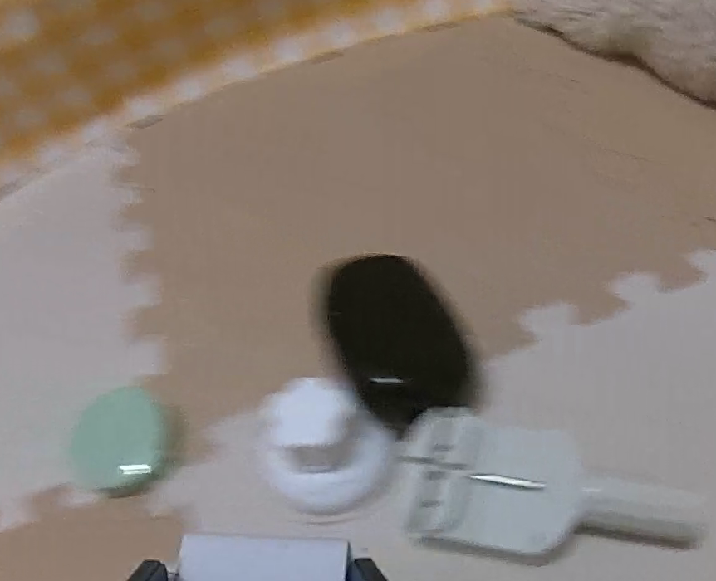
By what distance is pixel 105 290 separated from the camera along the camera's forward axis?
32.8cm

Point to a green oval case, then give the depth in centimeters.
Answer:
(120, 440), 24.3 centimeters

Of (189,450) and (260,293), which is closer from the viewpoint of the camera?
(189,450)

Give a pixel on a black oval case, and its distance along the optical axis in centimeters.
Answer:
[399, 339], 22.7 centimeters

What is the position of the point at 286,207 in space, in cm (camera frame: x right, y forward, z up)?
(-3.8, 33.9, 4.6)

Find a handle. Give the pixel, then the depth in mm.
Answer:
(643, 510), 176 mm

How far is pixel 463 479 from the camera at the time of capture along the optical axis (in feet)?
0.656

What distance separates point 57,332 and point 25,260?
0.087 metres

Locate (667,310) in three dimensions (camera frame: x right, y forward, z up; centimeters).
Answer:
(13.7, 25.0, -0.3)

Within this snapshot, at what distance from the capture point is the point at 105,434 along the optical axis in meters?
0.246

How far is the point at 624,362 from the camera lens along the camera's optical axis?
0.239 m

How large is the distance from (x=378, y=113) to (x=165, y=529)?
27.5 centimetres

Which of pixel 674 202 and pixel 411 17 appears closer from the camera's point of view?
pixel 674 202

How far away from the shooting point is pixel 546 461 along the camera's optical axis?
0.648ft

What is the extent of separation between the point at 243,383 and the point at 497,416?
111 mm

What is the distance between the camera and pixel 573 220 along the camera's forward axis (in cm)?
29.4

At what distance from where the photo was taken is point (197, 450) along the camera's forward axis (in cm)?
24.8

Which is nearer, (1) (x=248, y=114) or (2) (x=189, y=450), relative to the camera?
(2) (x=189, y=450)

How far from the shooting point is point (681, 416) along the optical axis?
21.8 cm

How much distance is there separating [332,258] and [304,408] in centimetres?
11.1
